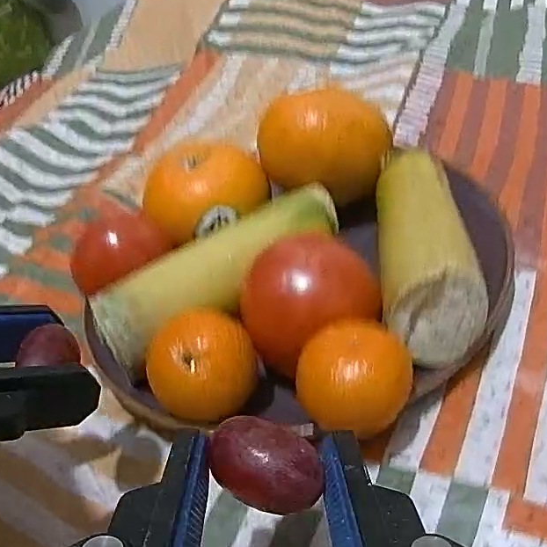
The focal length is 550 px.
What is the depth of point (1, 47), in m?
1.312
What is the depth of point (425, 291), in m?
0.162
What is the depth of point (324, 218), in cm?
22.8
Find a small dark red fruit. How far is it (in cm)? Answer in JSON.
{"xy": [273, 470], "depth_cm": 11.3}
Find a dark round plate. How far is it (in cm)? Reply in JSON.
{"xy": [487, 227], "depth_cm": 21.4}
